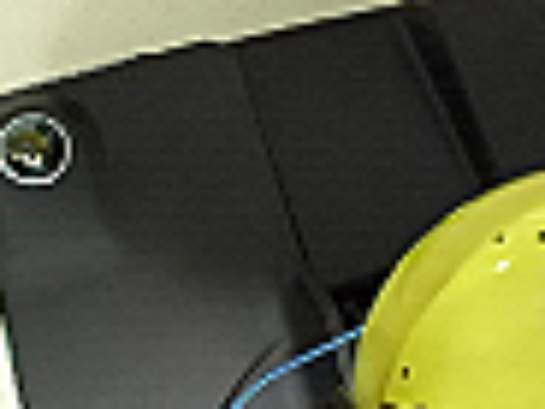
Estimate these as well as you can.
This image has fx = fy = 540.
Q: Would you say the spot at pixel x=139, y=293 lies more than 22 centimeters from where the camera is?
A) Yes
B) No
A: A) Yes
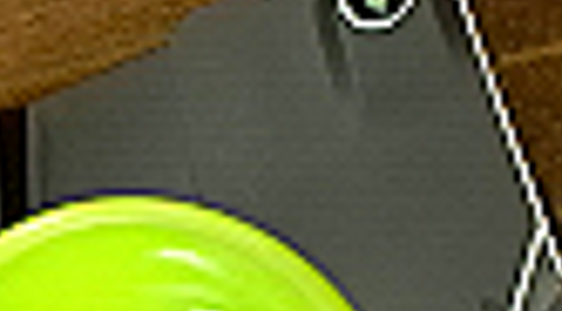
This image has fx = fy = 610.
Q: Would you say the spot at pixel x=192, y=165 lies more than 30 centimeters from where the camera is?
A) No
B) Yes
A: B) Yes
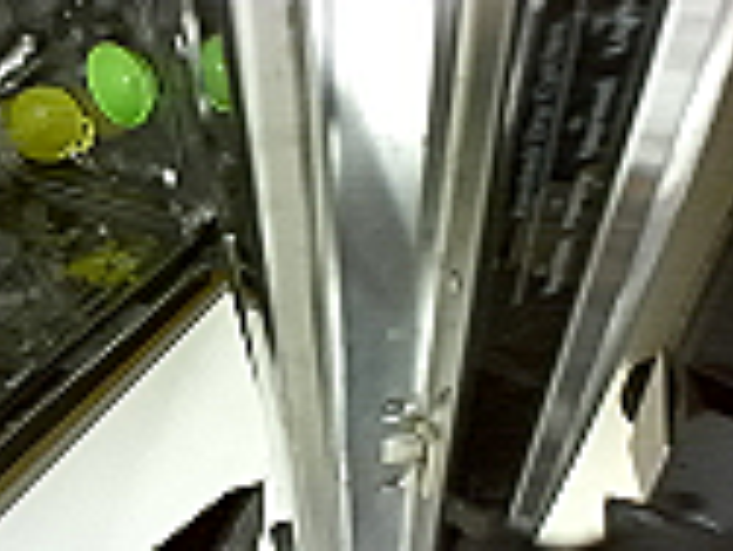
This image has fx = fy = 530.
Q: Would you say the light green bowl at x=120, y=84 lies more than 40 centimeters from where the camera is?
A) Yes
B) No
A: A) Yes
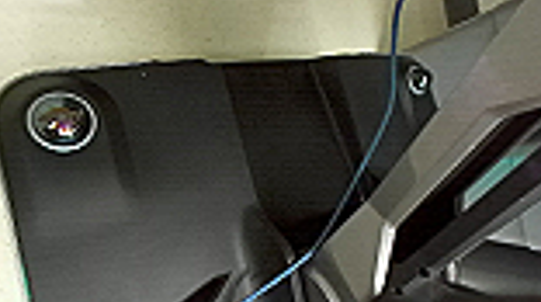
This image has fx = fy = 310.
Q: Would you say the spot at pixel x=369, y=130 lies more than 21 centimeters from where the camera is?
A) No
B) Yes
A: B) Yes
